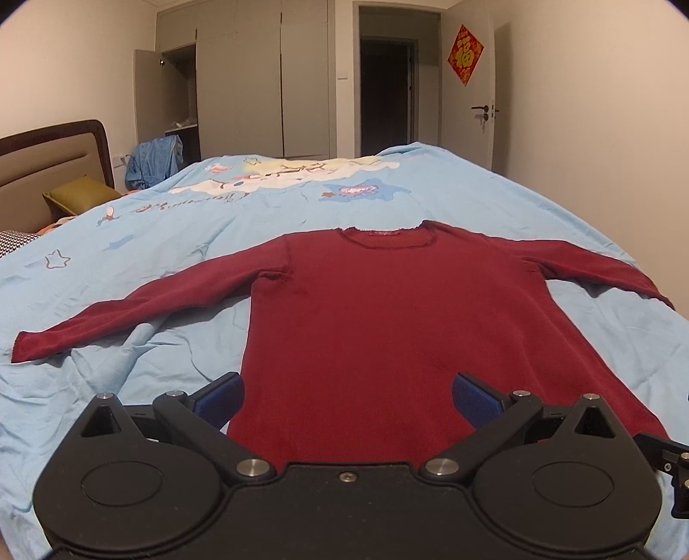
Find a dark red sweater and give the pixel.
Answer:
column 387, row 327
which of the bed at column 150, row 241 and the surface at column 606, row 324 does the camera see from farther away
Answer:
the bed at column 150, row 241
